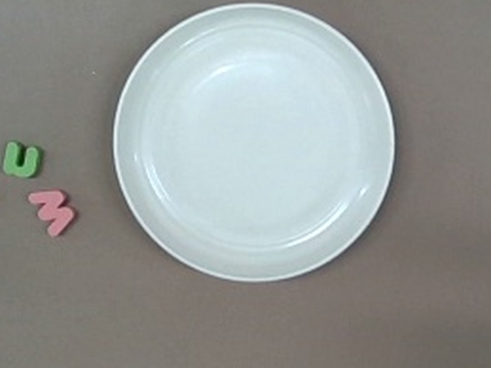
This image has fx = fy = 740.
440 millimeters wide hole, the plate @ (x=253, y=116) pass or not

Yes.

Find the distance between the plate @ (x=253, y=116) and the camera.

About 534 millimeters.

